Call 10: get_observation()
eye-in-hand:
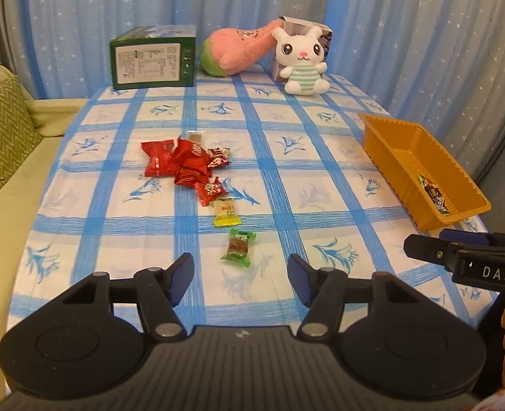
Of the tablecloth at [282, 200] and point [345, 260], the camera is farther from the tablecloth at [282, 200].
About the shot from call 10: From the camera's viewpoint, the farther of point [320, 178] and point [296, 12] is point [296, 12].
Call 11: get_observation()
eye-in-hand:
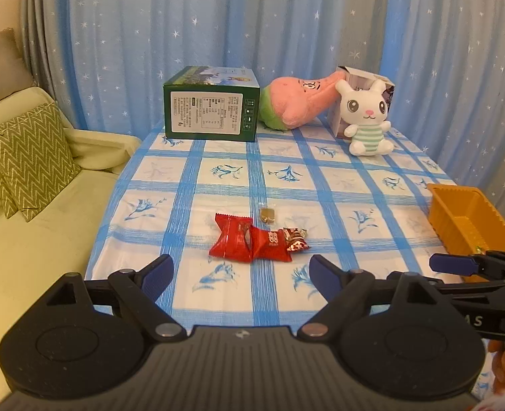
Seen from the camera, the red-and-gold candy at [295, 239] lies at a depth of 328 mm.
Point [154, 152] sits 481 mm from the camera.
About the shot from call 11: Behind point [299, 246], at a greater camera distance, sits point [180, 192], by 74 mm.
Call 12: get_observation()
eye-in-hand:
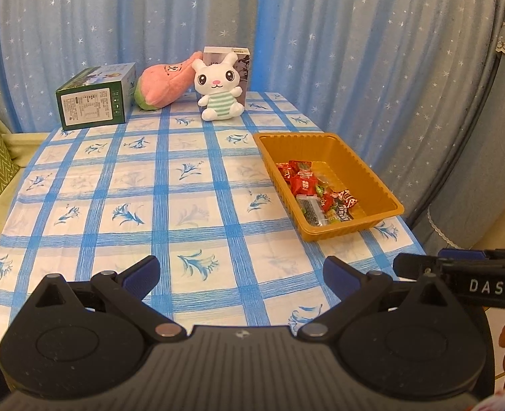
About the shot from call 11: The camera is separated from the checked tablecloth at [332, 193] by 437 mm.
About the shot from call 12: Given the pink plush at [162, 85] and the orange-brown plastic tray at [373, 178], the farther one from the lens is the pink plush.
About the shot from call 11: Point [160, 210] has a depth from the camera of 359 mm.
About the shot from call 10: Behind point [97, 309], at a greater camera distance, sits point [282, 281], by 196 mm.
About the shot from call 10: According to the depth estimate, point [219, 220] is 293 mm from the camera.
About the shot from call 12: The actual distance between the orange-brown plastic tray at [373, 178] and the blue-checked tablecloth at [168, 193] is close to 396 mm.
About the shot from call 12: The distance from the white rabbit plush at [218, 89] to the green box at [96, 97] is 337 mm.
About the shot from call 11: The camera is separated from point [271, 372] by 47 mm.
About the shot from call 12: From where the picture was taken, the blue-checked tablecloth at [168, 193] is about 442 mm away.
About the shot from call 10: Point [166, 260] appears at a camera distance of 252 mm.
